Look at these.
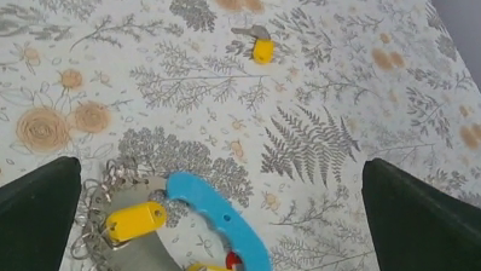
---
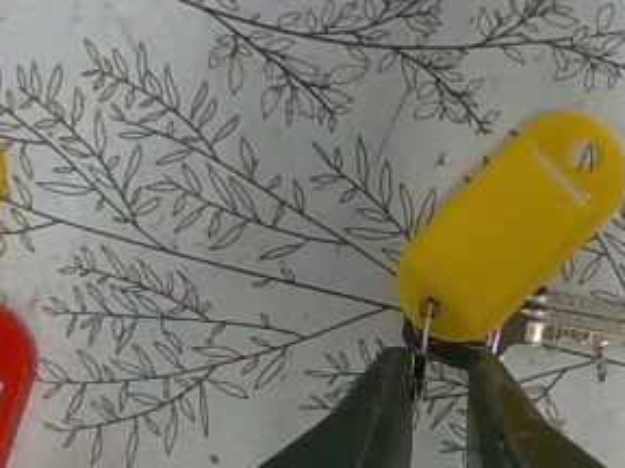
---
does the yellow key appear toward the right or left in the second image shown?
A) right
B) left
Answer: A) right
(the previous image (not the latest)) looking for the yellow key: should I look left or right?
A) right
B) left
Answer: B) left
